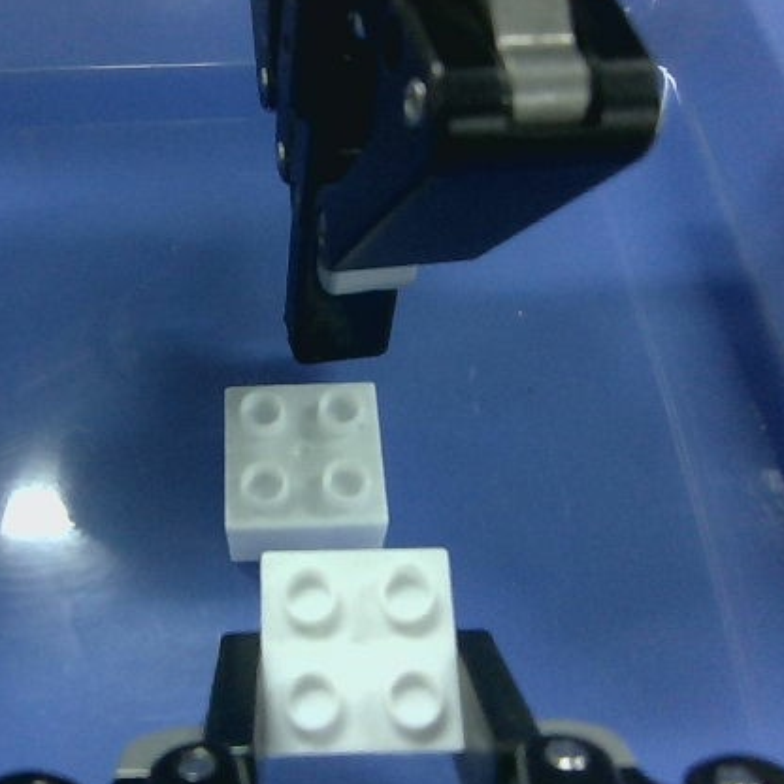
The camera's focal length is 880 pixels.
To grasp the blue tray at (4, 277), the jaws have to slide left.
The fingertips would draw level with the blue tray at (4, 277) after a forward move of 0.072 m.
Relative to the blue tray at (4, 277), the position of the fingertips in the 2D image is lower.
